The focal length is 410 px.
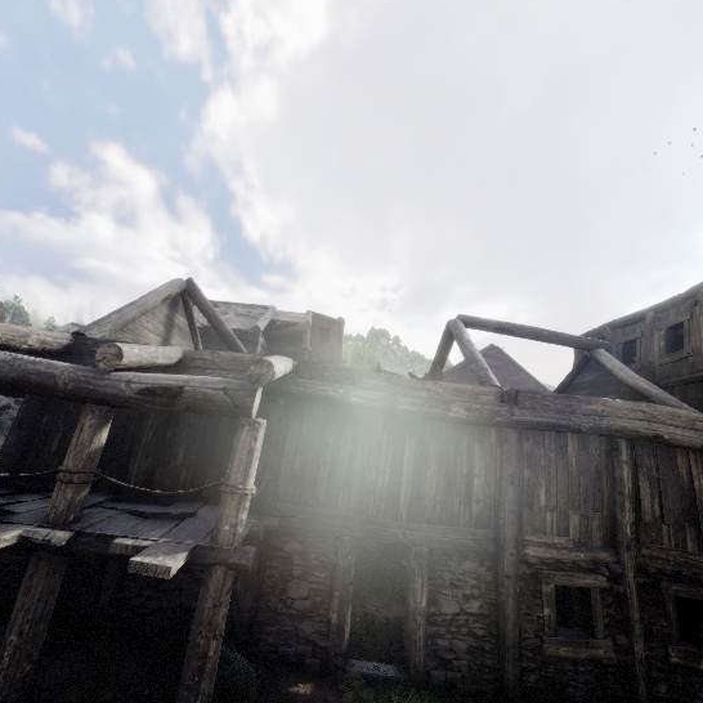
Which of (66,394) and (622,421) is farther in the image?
(622,421)

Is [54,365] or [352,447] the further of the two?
[352,447]

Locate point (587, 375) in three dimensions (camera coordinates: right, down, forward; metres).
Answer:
(7.94, 0.83, 13.60)

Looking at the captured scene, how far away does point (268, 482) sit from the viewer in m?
7.86

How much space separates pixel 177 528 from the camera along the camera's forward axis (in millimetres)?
6032

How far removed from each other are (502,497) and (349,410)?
3511 millimetres

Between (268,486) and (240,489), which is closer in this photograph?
(240,489)

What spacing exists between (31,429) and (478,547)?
8925 mm

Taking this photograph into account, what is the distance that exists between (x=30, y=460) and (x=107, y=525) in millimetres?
3393

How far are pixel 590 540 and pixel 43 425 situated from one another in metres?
11.0

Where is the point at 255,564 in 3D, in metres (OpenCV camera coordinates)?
(-1.78, 3.97, 7.49)

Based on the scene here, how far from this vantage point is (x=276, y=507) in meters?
7.80

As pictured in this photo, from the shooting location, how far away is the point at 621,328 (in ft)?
53.0

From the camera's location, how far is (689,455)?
8.36 meters

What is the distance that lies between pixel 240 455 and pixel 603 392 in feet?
37.9

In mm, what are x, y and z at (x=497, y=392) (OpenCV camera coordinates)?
(3107, 884, 8628)

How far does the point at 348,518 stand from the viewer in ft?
25.6

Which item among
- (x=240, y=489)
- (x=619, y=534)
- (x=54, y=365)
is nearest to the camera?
(x=240, y=489)

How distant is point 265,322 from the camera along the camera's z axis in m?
23.5

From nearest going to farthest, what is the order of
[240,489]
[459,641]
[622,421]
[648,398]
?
[240,489] < [459,641] < [622,421] < [648,398]

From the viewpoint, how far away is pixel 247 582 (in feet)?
24.3

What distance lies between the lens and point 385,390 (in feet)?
28.0

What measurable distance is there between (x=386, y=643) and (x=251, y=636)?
307 cm
